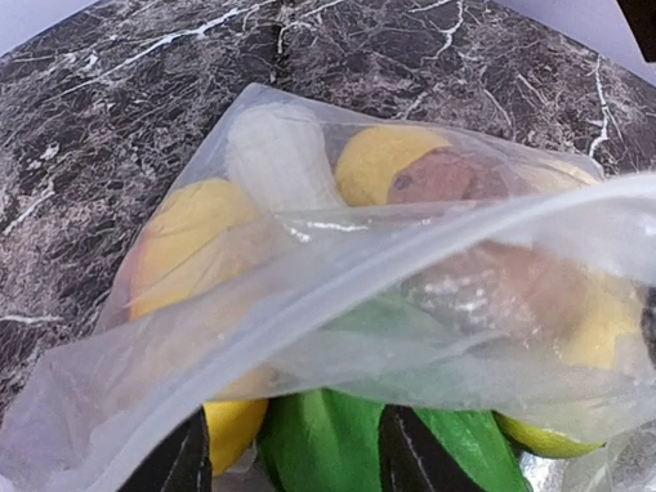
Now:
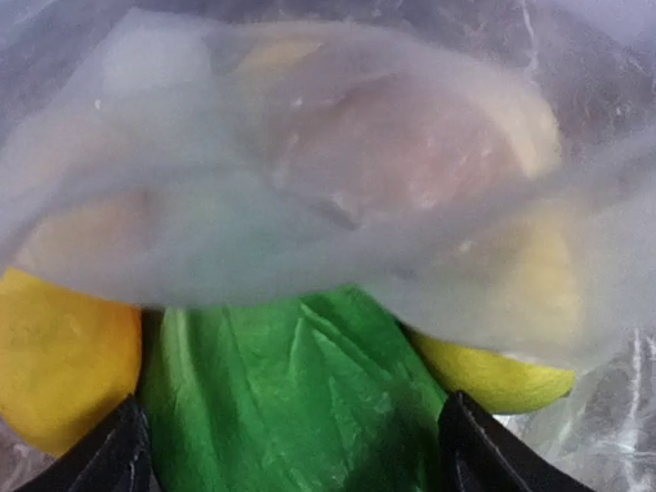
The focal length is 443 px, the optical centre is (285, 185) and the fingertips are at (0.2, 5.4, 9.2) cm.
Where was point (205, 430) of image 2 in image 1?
[334, 450]
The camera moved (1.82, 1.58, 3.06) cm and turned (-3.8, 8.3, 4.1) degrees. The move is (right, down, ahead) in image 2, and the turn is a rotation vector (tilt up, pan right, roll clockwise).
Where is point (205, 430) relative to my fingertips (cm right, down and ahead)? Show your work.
In image 1: (334, 450)
Lens distortion: too large to triangulate
Estimated depth ≈ 8.6 cm
Right of the camera ≈ -1.8 cm
Down from the camera ≈ 5.4 cm
From the fingertips = (right, down, depth) − fingertips = (-1.8, 5.4, 8.6) − (0.2, 5.4, 9.2) = (-2.0, 0.0, -0.6) cm
Between the fingers? yes
